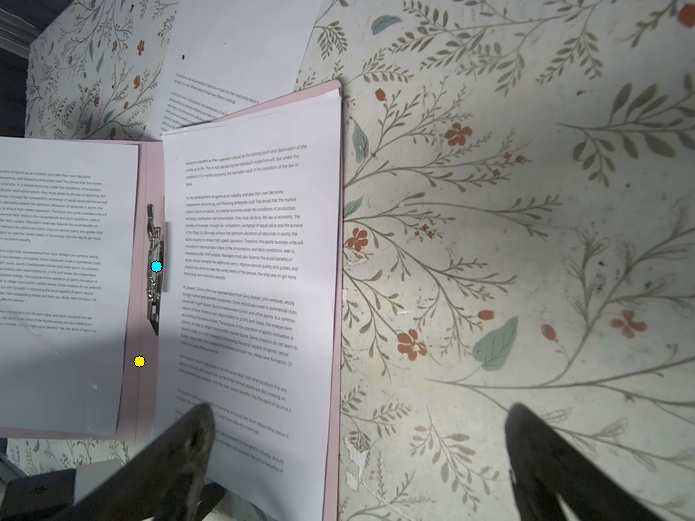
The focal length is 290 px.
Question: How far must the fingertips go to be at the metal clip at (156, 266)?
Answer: 30 centimetres, roughly.

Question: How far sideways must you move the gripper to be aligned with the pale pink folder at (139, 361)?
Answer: Around 24 centimetres to the left.

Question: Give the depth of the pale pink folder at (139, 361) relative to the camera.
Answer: 32 centimetres, roughly.

